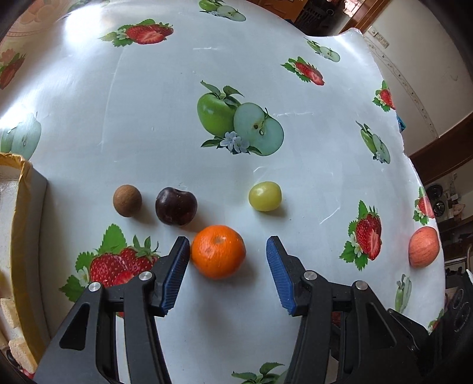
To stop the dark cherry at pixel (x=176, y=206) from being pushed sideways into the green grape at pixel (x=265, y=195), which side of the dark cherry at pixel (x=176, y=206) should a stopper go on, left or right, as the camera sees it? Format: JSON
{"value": "right"}
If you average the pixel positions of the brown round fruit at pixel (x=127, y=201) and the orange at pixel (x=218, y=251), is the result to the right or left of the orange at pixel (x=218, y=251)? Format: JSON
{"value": "left"}
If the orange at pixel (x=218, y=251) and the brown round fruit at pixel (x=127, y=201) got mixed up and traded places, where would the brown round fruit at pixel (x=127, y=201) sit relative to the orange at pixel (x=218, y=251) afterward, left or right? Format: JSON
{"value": "right"}
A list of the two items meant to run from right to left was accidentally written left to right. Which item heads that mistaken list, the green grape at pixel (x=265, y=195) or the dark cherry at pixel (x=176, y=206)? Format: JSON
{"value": "the dark cherry"}
